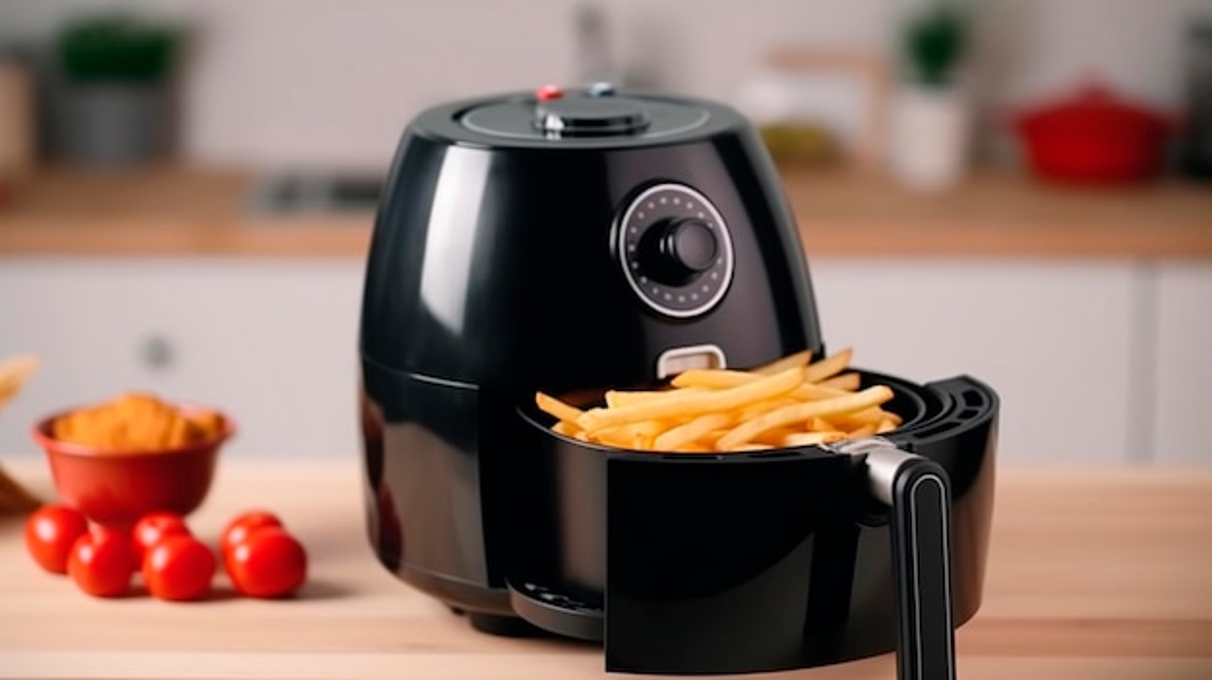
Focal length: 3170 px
How far does the air fryer top lid lie from the point of view of this shot?
a: 1.7 meters
b: 4.3 meters
c: 2.7 meters
d: 6.9 meters
a: 1.7 meters
I'm wondering how far the air fryer dial at column 674, row 250 is from the red bowl at column 130, row 475.
a: 2.5 meters
b: 1.3 meters
c: 0.4 meters
d: 0.7 meters
c: 0.4 meters
Find the depth of the red bowl.
a: 1.8 meters
b: 3.3 meters
a: 1.8 meters
What distance separates the air fryer dial from the camera?
a: 1.0 meters
b: 1.6 meters
b: 1.6 meters
Compute the depth of the cherry tomato at column 268, row 564 in camera coordinates.
a: 1.7 meters
b: 0.8 meters
c: 3.5 meters
a: 1.7 meters
What distance is the surface at column 649, row 216 from the camera at?
a: 0.8 meters
b: 1.6 meters
b: 1.6 meters
Straight-line distance, the air fryer top lid at column 579, row 119 to the cherry tomato at column 268, row 564?
a: 0.3 meters
b: 0.5 meters
a: 0.3 meters
How far off is the surface at column 663, row 169 from whoever took this picture?
a: 3.5 meters
b: 1.6 meters
c: 7.4 meters
b: 1.6 meters
